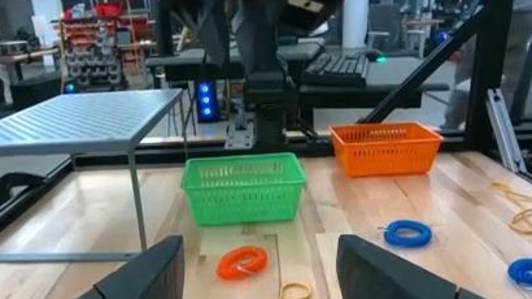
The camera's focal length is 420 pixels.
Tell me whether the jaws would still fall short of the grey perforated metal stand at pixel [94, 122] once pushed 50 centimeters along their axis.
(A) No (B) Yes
A
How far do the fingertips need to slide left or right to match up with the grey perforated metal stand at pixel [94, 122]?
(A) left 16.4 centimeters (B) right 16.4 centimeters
A
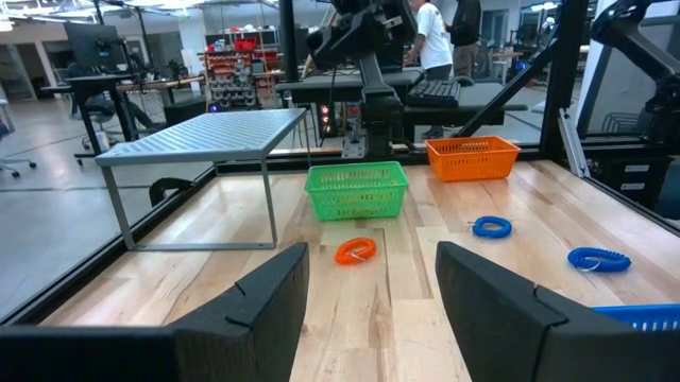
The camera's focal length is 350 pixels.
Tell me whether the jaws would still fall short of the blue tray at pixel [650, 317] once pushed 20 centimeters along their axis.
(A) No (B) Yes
A
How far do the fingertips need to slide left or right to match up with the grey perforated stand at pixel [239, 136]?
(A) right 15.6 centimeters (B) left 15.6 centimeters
B
